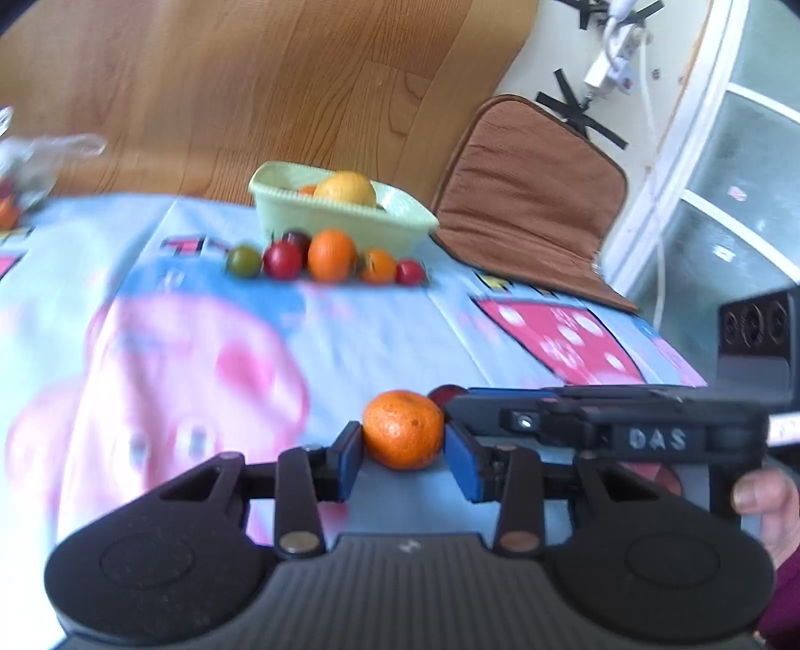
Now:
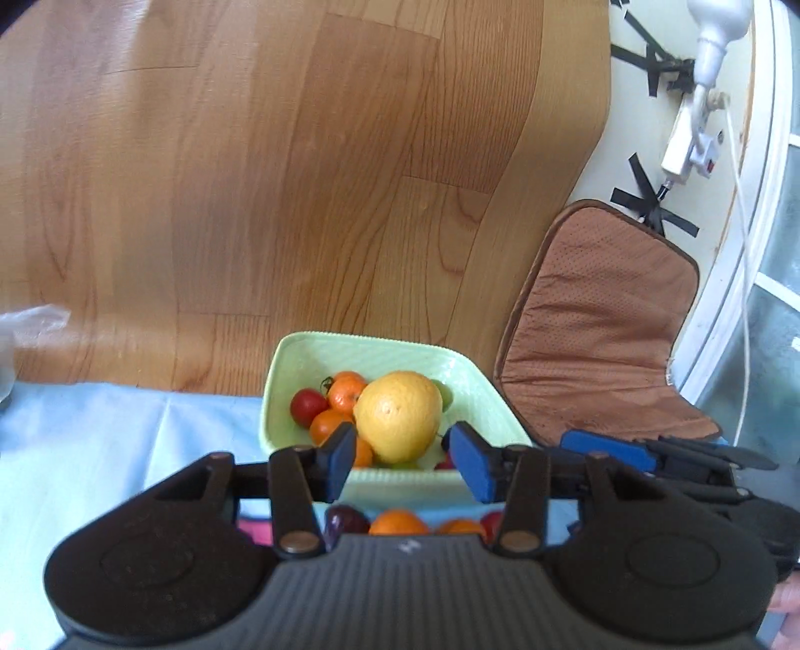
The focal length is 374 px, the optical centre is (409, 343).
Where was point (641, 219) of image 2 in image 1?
[564, 119]
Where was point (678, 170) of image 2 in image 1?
[597, 84]
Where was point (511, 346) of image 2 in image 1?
[444, 198]
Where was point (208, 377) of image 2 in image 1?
[205, 192]
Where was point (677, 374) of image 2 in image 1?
[608, 270]
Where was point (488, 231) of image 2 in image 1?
[428, 106]
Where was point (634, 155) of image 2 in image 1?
[559, 70]
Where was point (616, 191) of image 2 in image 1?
[541, 94]
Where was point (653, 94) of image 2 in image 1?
[583, 27]
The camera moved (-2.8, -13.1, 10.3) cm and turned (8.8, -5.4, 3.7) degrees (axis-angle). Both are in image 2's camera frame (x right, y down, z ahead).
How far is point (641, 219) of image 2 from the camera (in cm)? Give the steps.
In image 1: (564, 119)
Lens distortion: too large to triangulate
Depth by eye ≈ 38.3 cm
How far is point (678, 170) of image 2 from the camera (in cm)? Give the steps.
In image 1: (597, 84)
Lens distortion: too large to triangulate
Depth by eye ≈ 32.4 cm
